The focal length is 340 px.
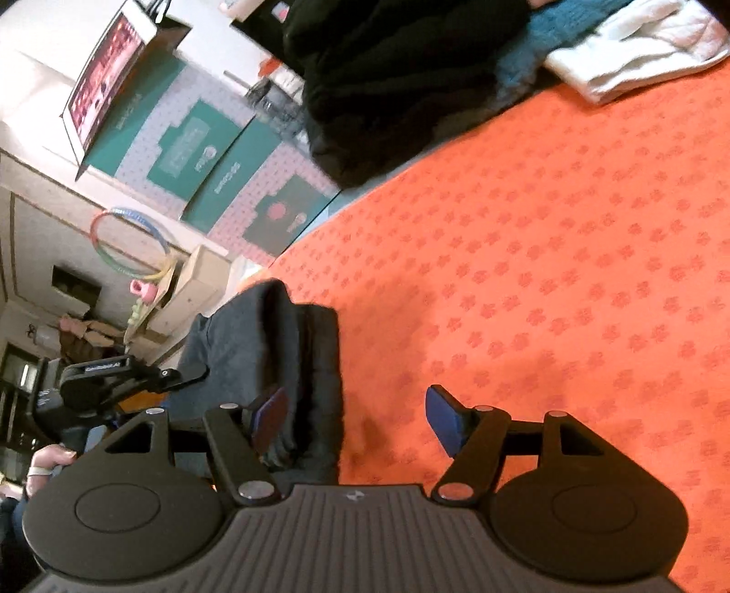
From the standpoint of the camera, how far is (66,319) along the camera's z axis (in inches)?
141.16

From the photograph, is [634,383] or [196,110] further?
[196,110]

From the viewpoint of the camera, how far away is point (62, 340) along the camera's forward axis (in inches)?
140.20

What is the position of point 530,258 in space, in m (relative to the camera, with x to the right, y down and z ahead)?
(0.124, -0.036, 0.215)

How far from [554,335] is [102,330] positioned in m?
5.209

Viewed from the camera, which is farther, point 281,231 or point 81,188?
point 81,188

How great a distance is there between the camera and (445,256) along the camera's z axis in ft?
0.889

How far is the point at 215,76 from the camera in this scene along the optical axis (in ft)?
0.926

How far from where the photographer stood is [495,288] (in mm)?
228

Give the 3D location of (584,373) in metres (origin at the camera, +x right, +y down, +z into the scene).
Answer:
(0.133, 0.038, 0.163)

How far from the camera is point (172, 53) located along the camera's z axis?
0.795 feet

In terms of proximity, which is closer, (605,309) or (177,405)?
(605,309)

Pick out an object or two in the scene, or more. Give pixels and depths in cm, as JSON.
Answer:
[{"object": "tablecloth", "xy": [570, 274], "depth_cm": 19.0}]

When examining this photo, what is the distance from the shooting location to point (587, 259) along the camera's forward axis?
0.184m

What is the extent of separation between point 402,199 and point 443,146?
0.077 meters

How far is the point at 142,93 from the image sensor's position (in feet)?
0.839

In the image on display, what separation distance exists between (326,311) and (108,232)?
361.3 centimetres

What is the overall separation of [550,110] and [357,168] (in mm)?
222
